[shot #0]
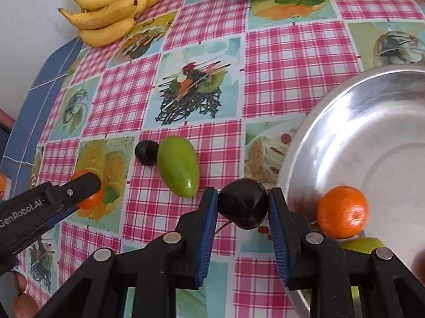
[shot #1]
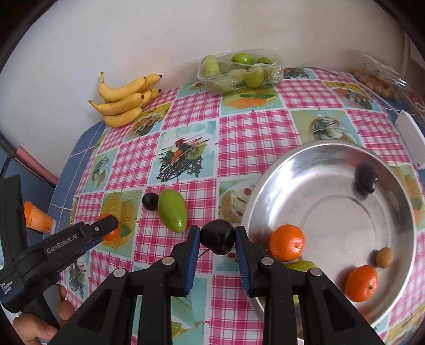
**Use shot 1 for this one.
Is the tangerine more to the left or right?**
Right.

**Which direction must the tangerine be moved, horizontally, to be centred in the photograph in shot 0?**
Left.

